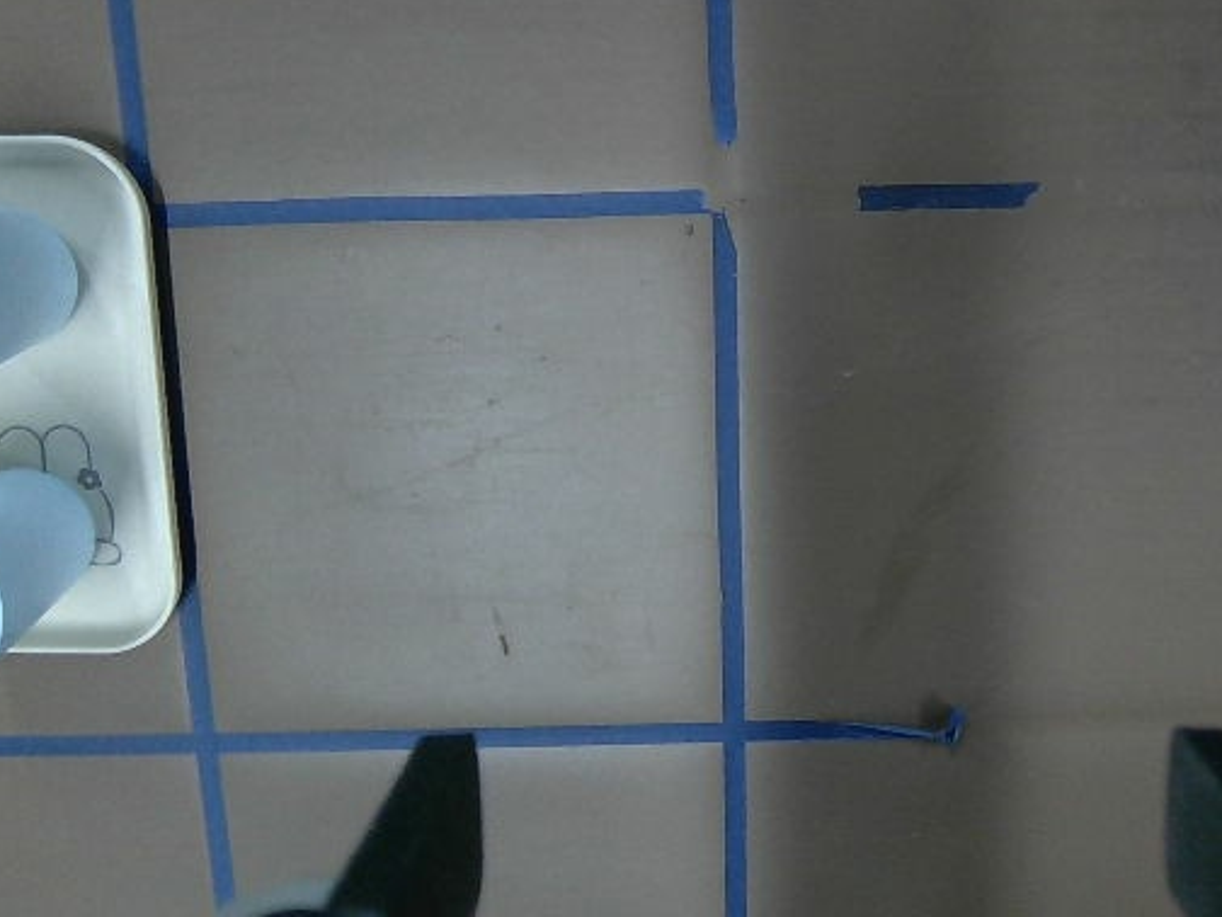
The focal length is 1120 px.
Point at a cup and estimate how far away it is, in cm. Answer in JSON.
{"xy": [18, 263], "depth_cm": 42.8}
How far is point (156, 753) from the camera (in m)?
0.513
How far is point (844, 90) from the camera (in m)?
0.458
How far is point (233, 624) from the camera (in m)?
0.501
